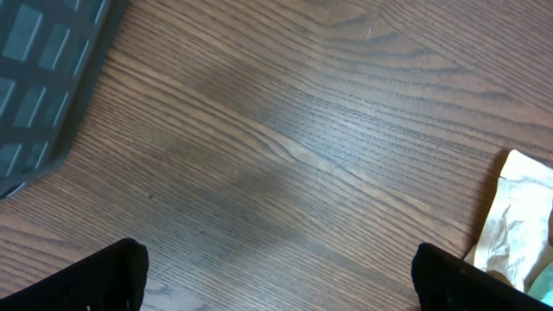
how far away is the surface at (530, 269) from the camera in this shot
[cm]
25.5

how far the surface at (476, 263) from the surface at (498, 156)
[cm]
9.9

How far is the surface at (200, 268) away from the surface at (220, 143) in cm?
11.0

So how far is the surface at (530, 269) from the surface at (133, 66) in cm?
39.4

